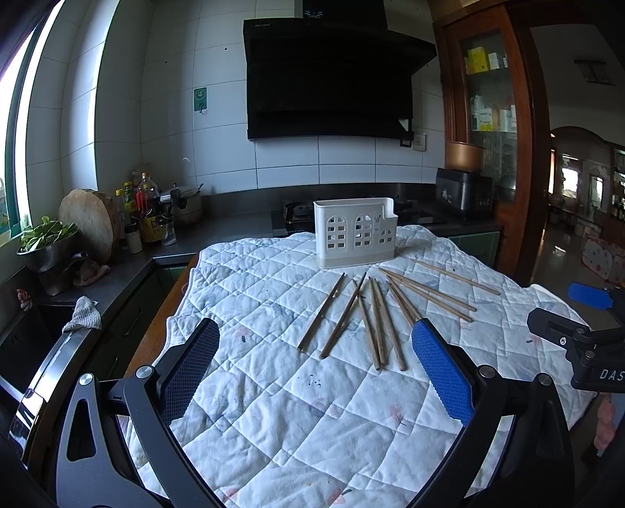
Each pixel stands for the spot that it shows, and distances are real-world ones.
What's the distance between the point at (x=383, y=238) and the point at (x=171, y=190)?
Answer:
Best guess: 86.5 cm.
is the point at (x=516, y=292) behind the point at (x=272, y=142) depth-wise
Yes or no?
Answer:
No
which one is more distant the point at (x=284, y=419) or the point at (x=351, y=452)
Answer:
The point at (x=284, y=419) is more distant.
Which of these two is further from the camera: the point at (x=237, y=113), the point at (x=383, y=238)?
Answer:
The point at (x=237, y=113) is deeper.
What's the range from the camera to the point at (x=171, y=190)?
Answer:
87.1 cm or so.
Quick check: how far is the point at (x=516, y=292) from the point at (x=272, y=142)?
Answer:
Just about 119.2 cm.
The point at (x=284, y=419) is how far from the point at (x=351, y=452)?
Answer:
About 7.9 cm apart.
